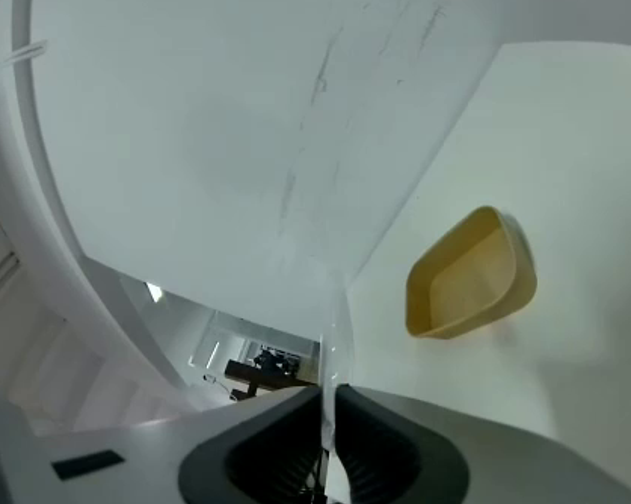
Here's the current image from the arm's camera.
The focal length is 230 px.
Input: Measure the straight-line distance from pixel x=506, y=260 to pixel x=526, y=323.
a) 3.4 in b) 5.3 in
Output: a
Input: What's the as-the-crow-flies distance from pixel x=429, y=347 to pixel x=198, y=236?
a) 10.0 in b) 5.9 in c) 17.0 in d) 28.7 in
Output: d
Input: Tell which is farther away: pixel x=506, y=260 or pixel x=198, y=236.
a) pixel x=198, y=236 b) pixel x=506, y=260
Output: a
Input: Which is closer to where the photo was taken from, pixel x=364, y=195 or pixel x=429, y=347?
a) pixel x=364, y=195 b) pixel x=429, y=347
Output: b
Input: What is the direct line distance between pixel x=461, y=397 and pixel x=242, y=261?
a) 55.5 in b) 218.1 in c) 28.0 in d) 110.1 in
Output: c
Input: From this vantage point, how far off is pixel x=526, y=323?
a) 25.6 in b) 6.0 in c) 12.4 in
Output: b
